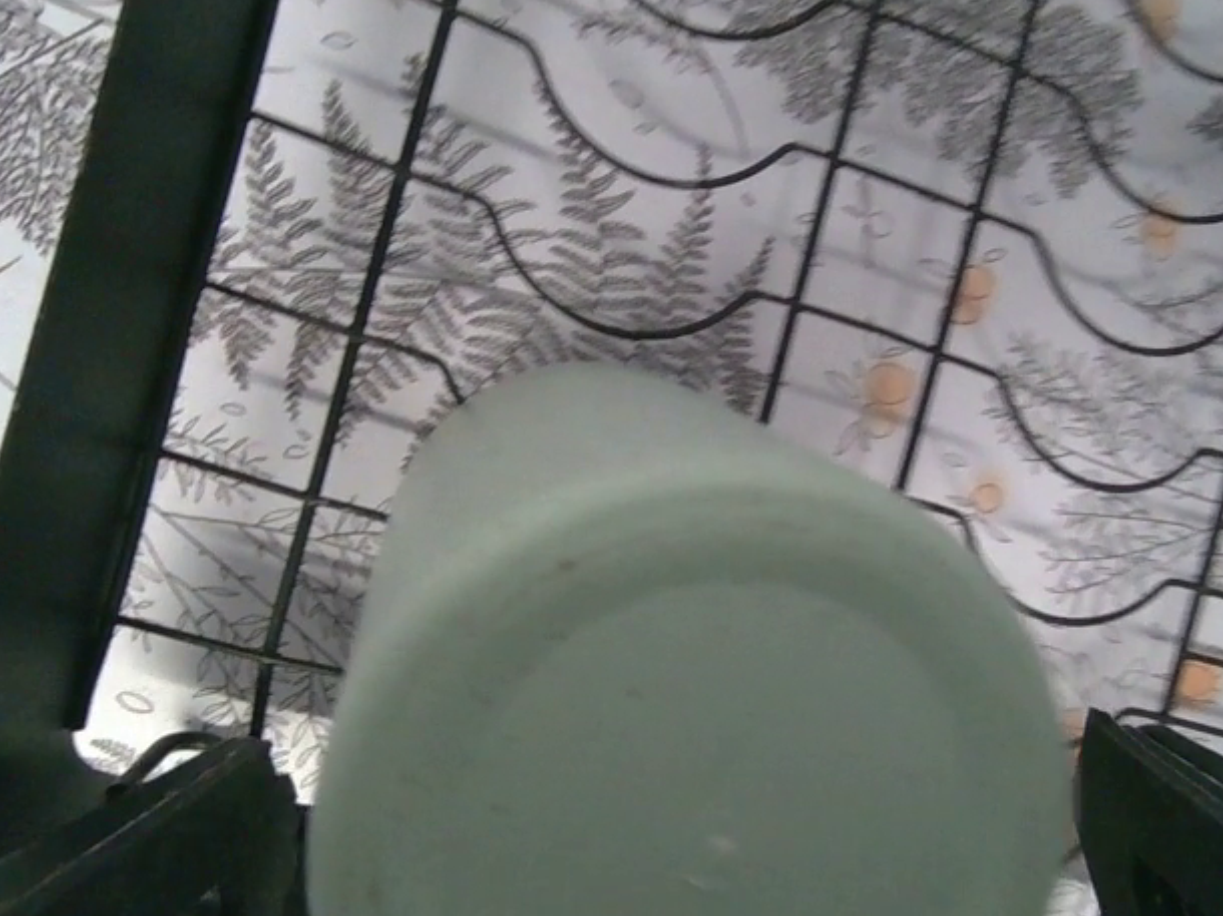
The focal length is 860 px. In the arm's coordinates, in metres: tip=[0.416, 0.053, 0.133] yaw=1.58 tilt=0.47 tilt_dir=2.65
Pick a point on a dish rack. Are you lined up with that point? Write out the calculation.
Dish rack: pixel (147, 277)
Going straight down, the gripper lands at: (593, 596)
Offset right in the picture ≈ -0.084 m
Offset up in the picture ≈ 0.070 m
Picture right, in the arm's axes = (cos(yaw), sin(yaw)) = (cos(1.58), sin(1.58)) = (-0.009, 1.000)
Picture up, in the arm's axes = (-sin(yaw), cos(yaw)) = (-1.000, -0.009)
Move = offset right × picture right + offset up × picture up = -0.084 × (-0.009, 1.000) + 0.070 × (-1.000, -0.009) = (-0.069, -0.085) m
New position = tip + move = (0.416, 0.053) + (-0.069, -0.085) = (0.347, -0.032) m
Length of the move = √((-0.069)² + (-0.085)²) = 0.109 m
Lined up (within 0.02 m)? 0.109 ≥ 0.02, so no
